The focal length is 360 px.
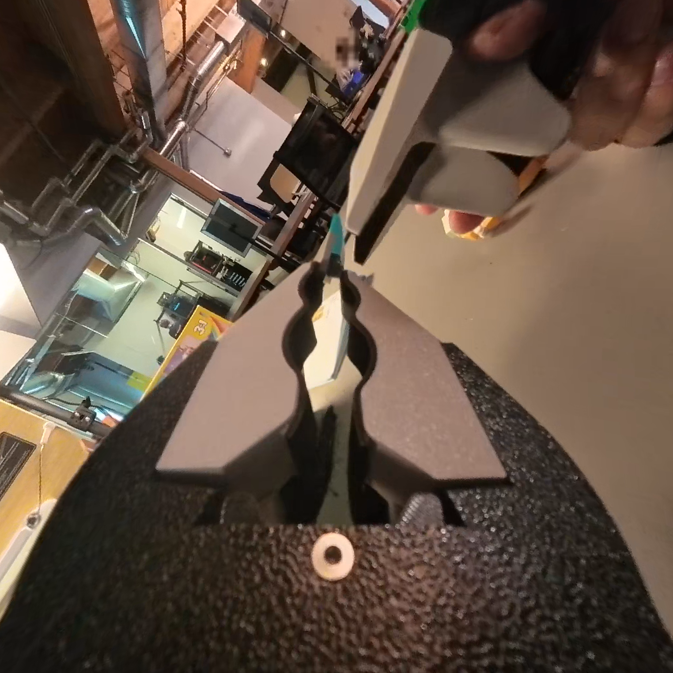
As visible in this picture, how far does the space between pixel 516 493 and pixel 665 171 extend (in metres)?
0.166

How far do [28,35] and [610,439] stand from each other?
15.907 feet

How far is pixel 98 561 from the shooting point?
0.054 metres

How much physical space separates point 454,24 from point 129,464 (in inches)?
5.67

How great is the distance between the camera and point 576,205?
180 millimetres

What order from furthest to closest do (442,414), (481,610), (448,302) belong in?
1. (448,302)
2. (442,414)
3. (481,610)

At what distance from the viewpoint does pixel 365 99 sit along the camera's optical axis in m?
2.625

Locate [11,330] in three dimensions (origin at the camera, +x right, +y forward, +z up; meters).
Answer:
(-0.579, 0.622, 0.016)

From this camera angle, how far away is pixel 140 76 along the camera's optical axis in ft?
11.844

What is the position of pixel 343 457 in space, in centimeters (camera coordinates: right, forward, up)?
(0.5, 25.6, -8.2)

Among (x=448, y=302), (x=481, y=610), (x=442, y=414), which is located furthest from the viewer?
(x=448, y=302)

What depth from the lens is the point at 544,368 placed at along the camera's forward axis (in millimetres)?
154

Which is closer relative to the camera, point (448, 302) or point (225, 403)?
point (225, 403)

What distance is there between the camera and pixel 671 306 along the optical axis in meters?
0.123

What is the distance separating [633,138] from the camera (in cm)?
14.0

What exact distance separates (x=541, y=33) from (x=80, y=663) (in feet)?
0.565

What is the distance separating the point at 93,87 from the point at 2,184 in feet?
4.362

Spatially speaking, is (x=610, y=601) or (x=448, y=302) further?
(x=448, y=302)

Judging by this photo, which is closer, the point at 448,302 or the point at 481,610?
the point at 481,610

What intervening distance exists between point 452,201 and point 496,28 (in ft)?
0.199

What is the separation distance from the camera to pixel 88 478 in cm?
6.4

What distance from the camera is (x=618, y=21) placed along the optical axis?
0.367 ft

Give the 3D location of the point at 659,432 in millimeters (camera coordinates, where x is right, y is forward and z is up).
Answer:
(97, 111, -27)
